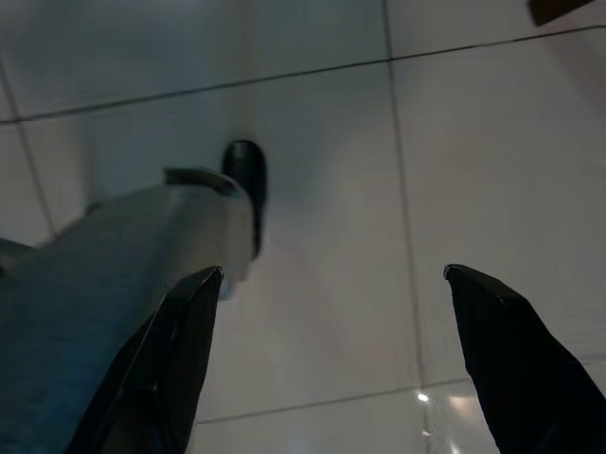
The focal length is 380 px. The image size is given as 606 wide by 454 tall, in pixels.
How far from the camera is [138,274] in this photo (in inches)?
4.81

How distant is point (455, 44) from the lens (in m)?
0.56

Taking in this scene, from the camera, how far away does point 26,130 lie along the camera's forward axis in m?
0.55

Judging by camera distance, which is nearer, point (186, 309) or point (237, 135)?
point (186, 309)

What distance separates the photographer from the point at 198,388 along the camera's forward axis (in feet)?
0.29

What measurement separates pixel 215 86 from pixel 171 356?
1.759 feet

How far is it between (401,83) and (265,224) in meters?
0.29

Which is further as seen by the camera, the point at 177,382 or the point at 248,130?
the point at 248,130

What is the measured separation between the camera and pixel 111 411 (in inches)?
2.43

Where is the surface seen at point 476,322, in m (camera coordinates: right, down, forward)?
(0.043, 0.025, 0.095)

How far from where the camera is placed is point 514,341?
0.08 meters

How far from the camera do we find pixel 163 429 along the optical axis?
7.0 cm

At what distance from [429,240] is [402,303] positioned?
114 mm

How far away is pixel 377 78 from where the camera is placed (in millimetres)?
564

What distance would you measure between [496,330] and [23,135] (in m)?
0.66

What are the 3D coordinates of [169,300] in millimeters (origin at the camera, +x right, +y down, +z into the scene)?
(-29, 17, 85)

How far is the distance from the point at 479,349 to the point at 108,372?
3.21 inches

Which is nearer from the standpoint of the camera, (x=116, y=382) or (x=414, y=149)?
(x=116, y=382)

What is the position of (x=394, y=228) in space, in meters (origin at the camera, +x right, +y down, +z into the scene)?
(0.148, 0.009, 0.619)

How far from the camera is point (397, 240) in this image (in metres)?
0.62
